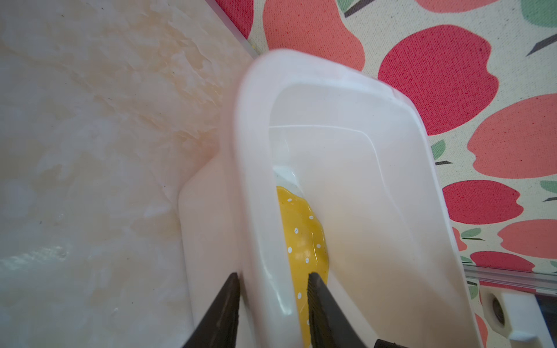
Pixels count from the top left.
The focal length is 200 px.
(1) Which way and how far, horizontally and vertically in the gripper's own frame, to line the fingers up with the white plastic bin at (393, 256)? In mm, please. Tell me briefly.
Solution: Go 136 millimeters to the right and 95 millimeters down.
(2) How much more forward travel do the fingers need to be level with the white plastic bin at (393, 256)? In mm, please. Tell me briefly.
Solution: Still 95 millimeters.
